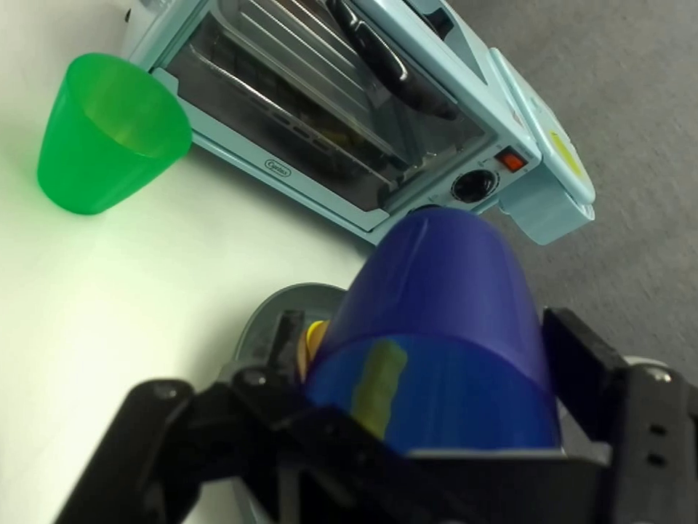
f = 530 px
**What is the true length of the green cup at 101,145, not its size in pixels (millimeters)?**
~99mm

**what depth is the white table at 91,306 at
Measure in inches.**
~12.5in

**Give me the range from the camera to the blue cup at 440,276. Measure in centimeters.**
~14.9cm

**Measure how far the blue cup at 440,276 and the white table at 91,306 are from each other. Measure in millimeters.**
~239mm

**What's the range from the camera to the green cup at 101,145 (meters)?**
~0.299m

